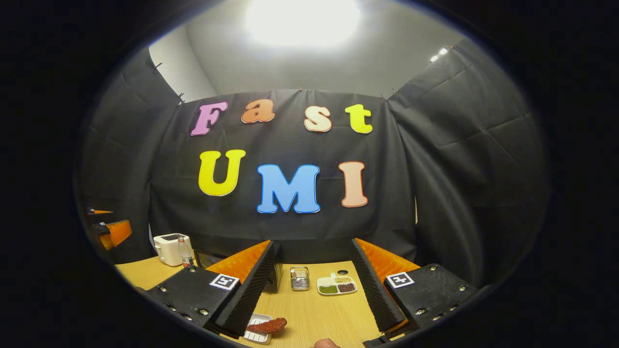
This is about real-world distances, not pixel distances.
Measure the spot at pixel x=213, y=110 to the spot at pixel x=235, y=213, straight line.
approx. 89.1 cm
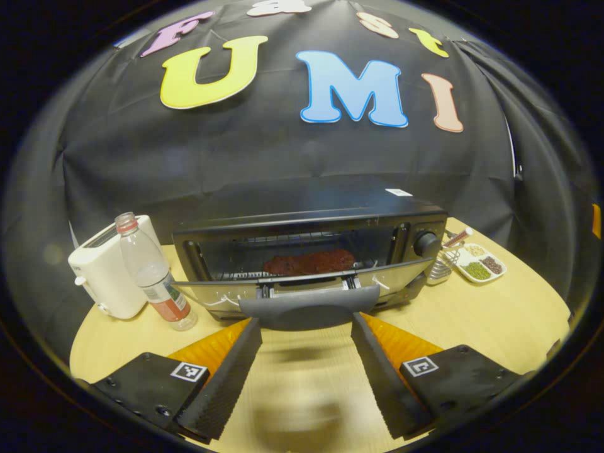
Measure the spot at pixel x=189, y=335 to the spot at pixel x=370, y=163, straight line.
approx. 68.2 cm
